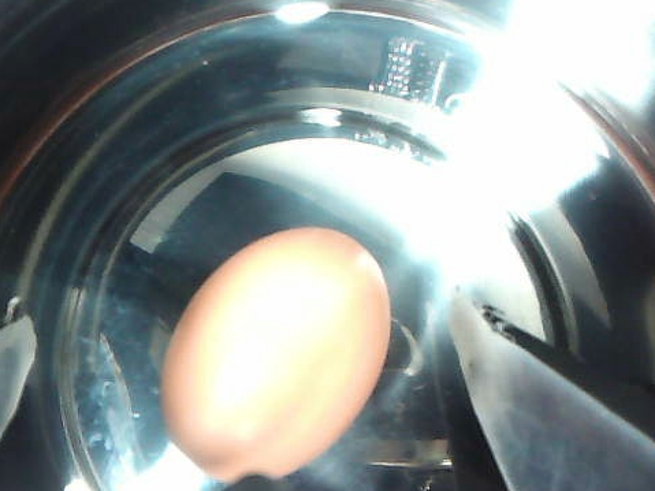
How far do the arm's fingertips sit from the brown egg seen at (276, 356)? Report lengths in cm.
2.0
